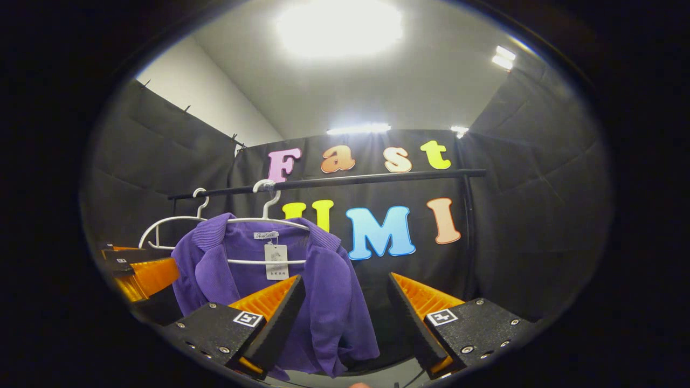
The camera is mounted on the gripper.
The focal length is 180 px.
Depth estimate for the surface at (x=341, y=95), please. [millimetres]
2015 millimetres

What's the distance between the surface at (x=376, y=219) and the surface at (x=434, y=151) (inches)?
25.9 inches

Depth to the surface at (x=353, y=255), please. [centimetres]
87.0 centimetres

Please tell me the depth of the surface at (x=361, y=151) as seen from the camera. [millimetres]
1114 millimetres

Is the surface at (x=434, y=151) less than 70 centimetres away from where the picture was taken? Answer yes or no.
No

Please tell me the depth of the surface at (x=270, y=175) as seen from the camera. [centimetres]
114.7 centimetres

